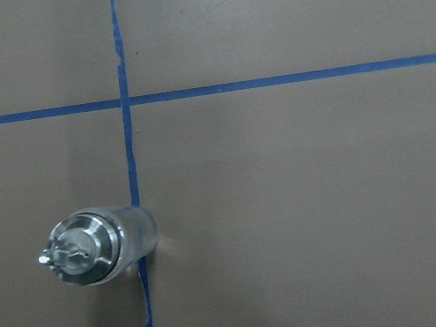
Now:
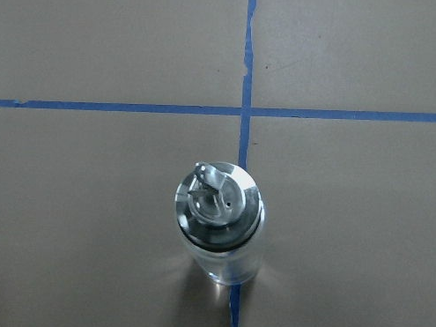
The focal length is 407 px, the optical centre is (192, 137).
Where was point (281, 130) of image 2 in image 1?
[159, 114]
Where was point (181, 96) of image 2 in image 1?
[63, 97]
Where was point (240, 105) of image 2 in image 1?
[118, 96]
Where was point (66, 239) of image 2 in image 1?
out of view
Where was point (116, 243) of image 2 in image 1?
[36, 245]
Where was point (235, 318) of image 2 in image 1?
[145, 283]
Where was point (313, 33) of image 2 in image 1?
[176, 8]
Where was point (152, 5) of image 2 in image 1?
[14, 0]
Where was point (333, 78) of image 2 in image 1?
[199, 54]
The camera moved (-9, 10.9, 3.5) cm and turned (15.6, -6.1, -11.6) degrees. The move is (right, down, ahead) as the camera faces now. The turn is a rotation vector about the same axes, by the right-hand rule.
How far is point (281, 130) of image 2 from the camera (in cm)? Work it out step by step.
In image 1: (159, 114)
Lens distortion: small
Corrected for the turn = (159, 114) rotated by (-15.6, 6.1, 11.6) degrees = (196, 224)
Parallax in y = 224 - 130 = 94 px
Pixels from centre = 224 - 137 = 87 px
Depth = (focal length × move down - pixels from centre × move ahead) / parallax = (407 × 10.9 - 87 × 3.5) / 94 = (4436.3 - 304.5) / 94 = 4131.8 / 94 = 44.0 cm
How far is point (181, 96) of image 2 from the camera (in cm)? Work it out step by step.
In image 1: (63, 97)
Lens distortion: small
Corrected for the turn = (63, 97) rotated by (-15.6, 6.1, 11.6) degrees = (108, 187)
Parallax in y = 187 - 96 = 91 px
Pixels from centre = 187 - 137 = 50 px
Depth = (focal length × move down - pixels from centre × move ahead) / parallax = (407 × 10.9 - 50 × 3.5) / 91 = (4436.3 - 175) / 91 = 4261.3 / 91 = 46.8 cm
